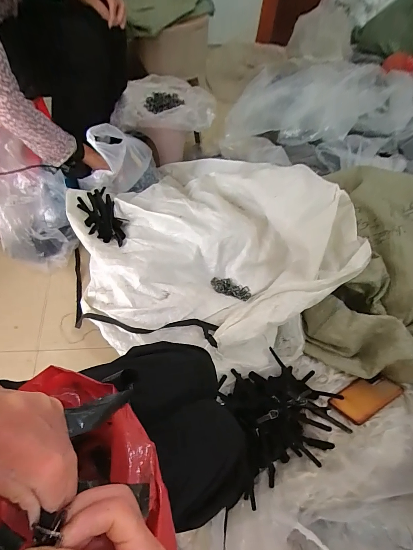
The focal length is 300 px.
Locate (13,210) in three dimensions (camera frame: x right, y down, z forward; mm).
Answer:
(-531, -160, 825)

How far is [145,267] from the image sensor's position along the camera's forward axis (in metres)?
0.72

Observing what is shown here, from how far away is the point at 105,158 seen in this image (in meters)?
0.87

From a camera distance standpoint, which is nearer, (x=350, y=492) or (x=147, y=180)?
(x=350, y=492)

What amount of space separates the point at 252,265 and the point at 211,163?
474 mm

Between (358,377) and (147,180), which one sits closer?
(358,377)

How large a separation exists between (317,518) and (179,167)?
1095mm

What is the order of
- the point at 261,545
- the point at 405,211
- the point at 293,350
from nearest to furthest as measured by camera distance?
the point at 261,545, the point at 293,350, the point at 405,211

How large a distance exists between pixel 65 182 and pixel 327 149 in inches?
33.98

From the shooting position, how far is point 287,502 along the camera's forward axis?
1.637 feet

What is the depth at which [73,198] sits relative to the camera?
84.4 centimetres

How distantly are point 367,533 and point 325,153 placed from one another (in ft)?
3.60

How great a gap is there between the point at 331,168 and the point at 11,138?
101.7 cm

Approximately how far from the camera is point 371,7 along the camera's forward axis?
1.79 meters

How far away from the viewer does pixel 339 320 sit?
0.66 m

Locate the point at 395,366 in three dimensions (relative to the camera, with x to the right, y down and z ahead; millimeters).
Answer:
(402, 206, 631)

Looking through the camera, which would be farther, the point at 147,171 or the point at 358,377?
the point at 147,171

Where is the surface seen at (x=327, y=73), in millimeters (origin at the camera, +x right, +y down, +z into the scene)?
(428, -695, 1269)

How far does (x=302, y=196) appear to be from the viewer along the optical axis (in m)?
0.74

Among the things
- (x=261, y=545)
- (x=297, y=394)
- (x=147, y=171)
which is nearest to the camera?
(x=261, y=545)

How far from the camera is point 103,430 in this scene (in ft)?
1.07

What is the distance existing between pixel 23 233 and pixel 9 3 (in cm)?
52.7

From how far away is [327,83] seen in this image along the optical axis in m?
1.23
